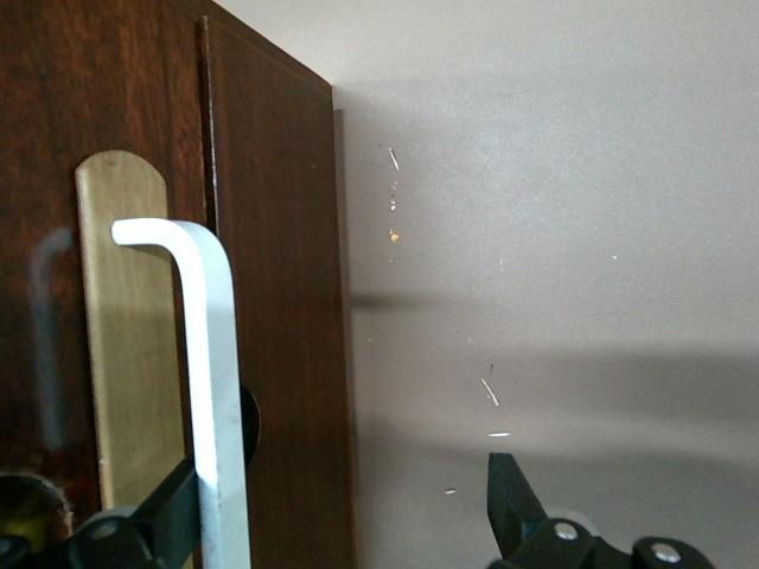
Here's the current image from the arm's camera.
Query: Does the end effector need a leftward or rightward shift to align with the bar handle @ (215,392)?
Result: Left, no doubt.
